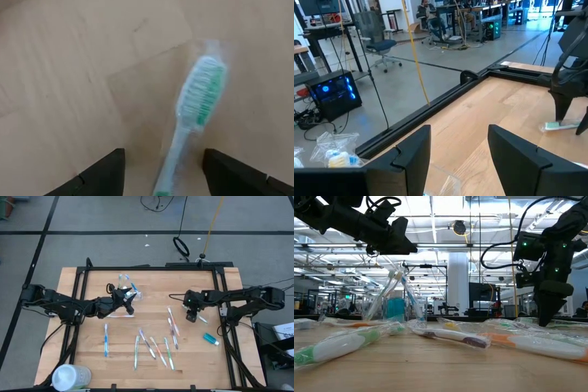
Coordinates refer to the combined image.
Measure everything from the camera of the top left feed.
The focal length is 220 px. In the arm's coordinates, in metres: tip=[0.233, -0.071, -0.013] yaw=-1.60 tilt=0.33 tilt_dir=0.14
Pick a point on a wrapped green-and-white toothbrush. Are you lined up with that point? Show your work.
Wrapped green-and-white toothbrush: at (197, 91)
Spot straight below the gripper: (164, 156)
Error right in the image ≈ 0.014 m
Error up in the image ≈ 0.032 m
Image right, in the arm's axes = (cos(yaw), sin(yaw)) = (cos(-1.60), sin(-1.60)) = (-0.029, -1.000)
Image up, in the arm's axes = (-sin(yaw), cos(yaw)) = (1.000, -0.029)
Move = error right · image right + error up · image up = 0.014 · (-0.029, -1.000) + 0.032 · (1.000, -0.029) = (0.032, -0.015) m
Goal = tip + move = (0.233, -0.071) + (0.032, -0.015) = (0.265, -0.086) m
Length of the move = √(0.032² + (-0.015)²) = 0.035 m
Lined up (within 0.02 m)? 0.035 ≥ 0.02, so no
